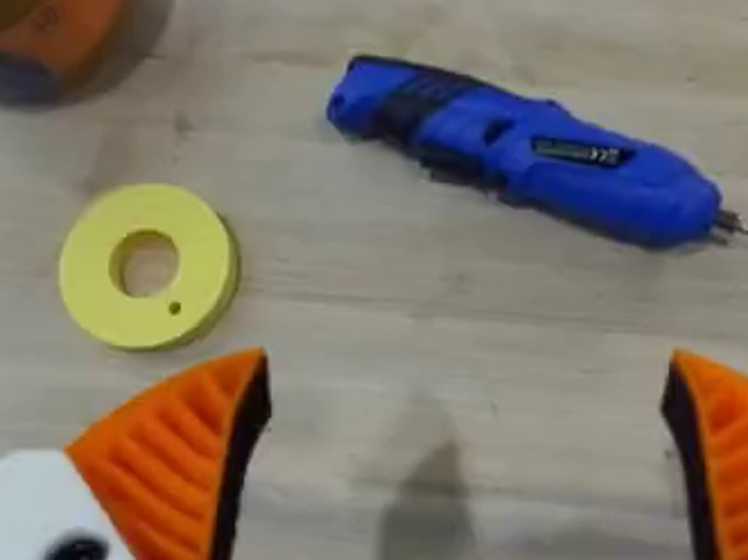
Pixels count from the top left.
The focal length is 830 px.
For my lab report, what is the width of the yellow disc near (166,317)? 3.6 inches
